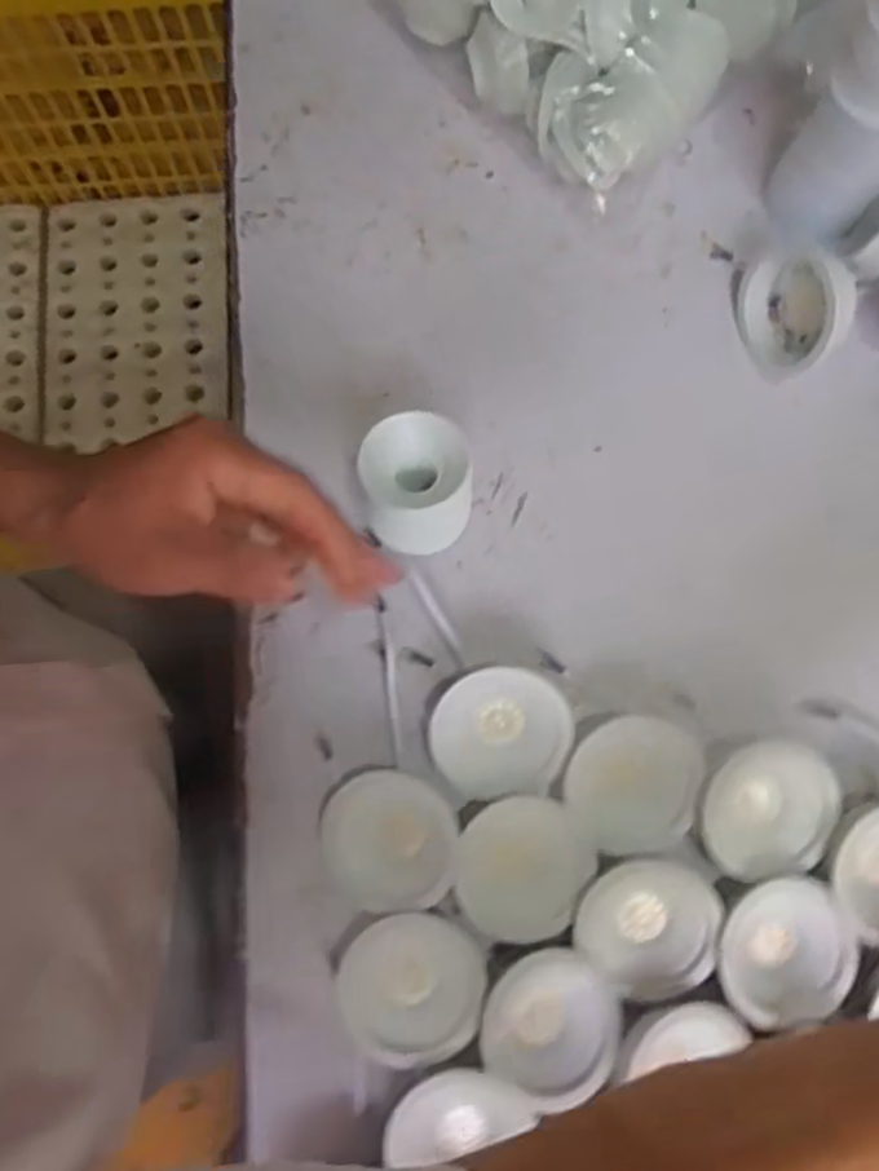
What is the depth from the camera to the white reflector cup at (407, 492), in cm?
49.8
